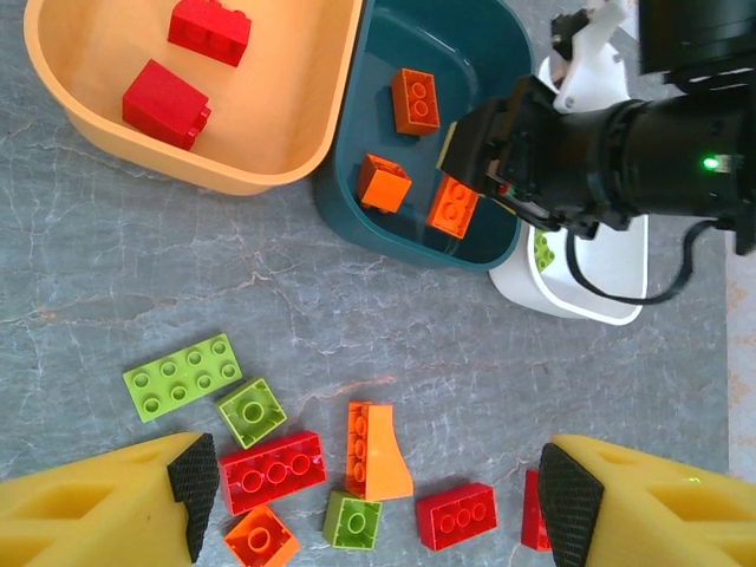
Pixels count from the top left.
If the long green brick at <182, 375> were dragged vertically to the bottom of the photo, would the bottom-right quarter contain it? no
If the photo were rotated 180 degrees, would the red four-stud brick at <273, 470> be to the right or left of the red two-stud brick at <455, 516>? right
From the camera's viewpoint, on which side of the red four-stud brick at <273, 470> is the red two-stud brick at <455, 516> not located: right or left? left
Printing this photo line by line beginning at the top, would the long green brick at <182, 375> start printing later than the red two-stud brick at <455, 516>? no
